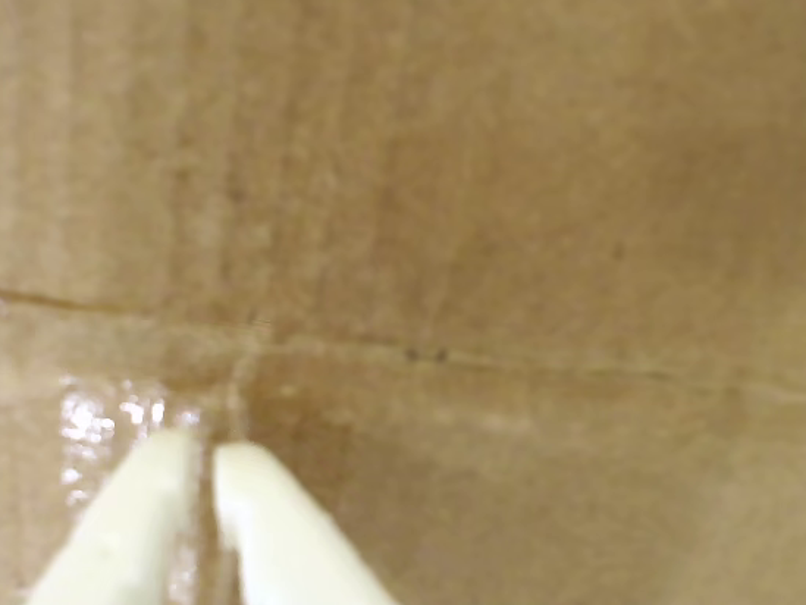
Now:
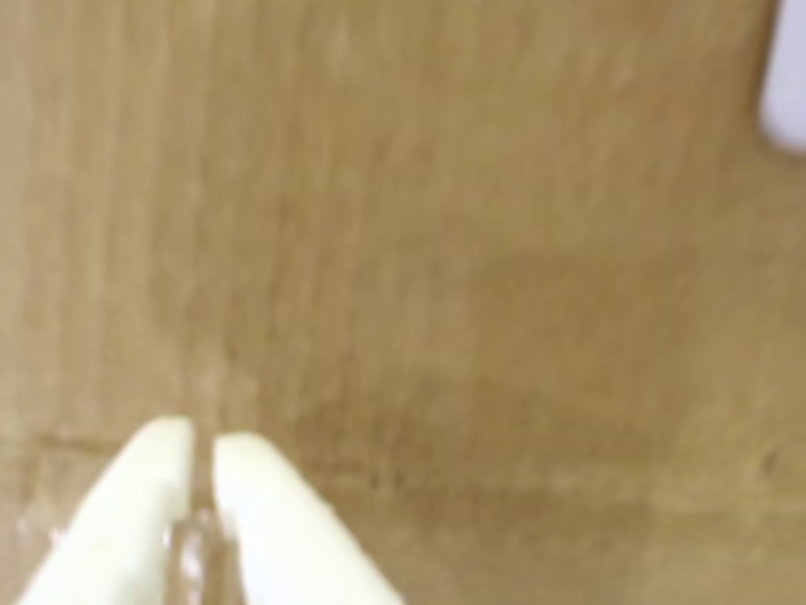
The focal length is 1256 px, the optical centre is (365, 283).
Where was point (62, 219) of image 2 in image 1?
[8, 13]
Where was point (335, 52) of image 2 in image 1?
out of view
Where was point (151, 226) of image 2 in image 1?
[128, 27]
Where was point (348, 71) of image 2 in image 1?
out of view
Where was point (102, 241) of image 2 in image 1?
[63, 45]
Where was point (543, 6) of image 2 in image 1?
out of view
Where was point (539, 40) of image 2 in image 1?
out of view
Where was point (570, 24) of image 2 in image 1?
out of view
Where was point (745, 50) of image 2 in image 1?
out of view
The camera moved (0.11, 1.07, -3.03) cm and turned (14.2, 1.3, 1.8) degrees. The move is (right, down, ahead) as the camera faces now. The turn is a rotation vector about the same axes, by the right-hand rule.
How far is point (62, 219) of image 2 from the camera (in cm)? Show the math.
In image 1: (8, 13)
Lens distortion: small
Without the rotation = (8, 13) rotated by (-14.2, -1.3, -1.8) degrees = (-19, 339)
Disparity in y = 339 − 219 = 120 px
Pixels from centre = 339 − 283 = 56 px
Depth = (focal length × move down − pixels from centre × move ahead) ÷ disparity = (1256 × 1.07 − 56 × (-3.03)) ÷ 120 = (1343.92 − (-169.68)) ÷ 120 = 1513.6 ÷ 120 = 12.6 cm
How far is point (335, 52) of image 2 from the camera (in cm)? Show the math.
In image 1: out of view, so can't triangulate
Depth ≈ 12.6 cm
